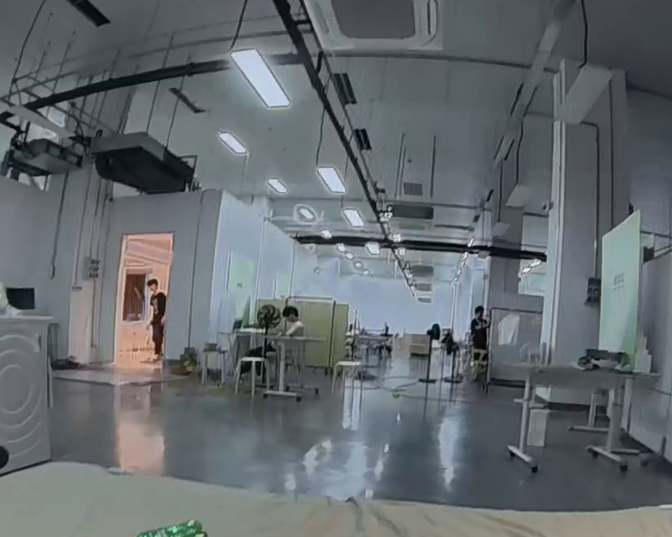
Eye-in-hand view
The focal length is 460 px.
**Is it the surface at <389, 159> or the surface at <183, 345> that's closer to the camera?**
The surface at <183, 345>.

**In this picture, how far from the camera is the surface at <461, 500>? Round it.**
Approx. 2.2 m.

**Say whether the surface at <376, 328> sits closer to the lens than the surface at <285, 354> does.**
No.

